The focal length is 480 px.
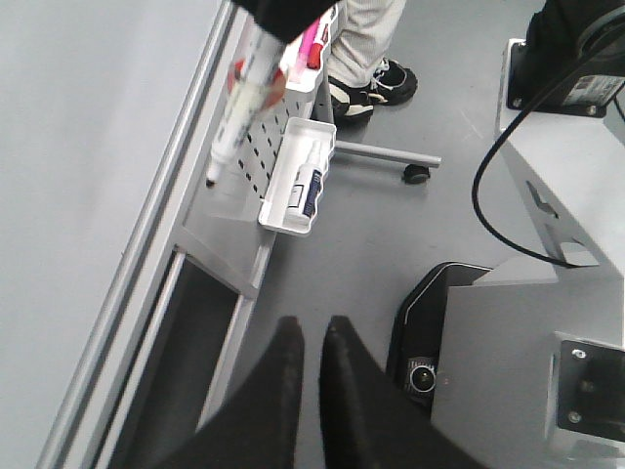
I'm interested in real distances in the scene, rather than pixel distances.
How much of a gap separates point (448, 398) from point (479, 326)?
15.0 centimetres

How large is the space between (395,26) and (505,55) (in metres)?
0.614

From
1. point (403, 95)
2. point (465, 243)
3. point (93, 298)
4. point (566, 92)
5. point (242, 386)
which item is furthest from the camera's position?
point (403, 95)

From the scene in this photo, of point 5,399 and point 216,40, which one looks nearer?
point 5,399

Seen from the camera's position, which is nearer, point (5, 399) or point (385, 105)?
point (5, 399)

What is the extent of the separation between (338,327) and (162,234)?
0.371 metres

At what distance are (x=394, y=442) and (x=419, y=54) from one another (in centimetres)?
143.2

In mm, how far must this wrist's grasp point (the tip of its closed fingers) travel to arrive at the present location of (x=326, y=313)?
1071

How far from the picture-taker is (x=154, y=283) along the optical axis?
1.444 ft

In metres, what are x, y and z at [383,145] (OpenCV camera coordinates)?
(0.190, -0.189, 1.300)

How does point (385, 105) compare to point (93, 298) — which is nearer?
point (93, 298)

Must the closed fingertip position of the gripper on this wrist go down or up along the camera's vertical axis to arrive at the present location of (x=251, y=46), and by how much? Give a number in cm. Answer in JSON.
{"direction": "up", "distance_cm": 10.3}

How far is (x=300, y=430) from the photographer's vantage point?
6.9 cm

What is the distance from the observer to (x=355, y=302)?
1.168 metres

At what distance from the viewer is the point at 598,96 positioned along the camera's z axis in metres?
0.463

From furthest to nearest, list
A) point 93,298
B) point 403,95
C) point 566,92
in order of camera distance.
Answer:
point 403,95
point 566,92
point 93,298

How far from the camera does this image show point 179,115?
0.430 metres

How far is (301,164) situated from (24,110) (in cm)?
53.4

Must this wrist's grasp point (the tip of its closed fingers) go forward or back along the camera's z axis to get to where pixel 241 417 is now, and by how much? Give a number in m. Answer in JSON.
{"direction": "back", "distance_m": 0.045}

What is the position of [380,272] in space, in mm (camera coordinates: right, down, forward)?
(166, 141, 1187)

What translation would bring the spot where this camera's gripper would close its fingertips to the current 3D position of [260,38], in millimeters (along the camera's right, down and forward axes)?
(-21, -104, 78)

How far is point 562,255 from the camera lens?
56.7 cm

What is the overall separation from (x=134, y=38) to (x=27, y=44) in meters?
0.098

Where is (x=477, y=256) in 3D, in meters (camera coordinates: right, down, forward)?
(0.400, 0.101, 1.178)

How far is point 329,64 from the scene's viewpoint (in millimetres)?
1073

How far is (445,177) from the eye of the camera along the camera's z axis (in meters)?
1.254

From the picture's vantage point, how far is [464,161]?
49.77 inches
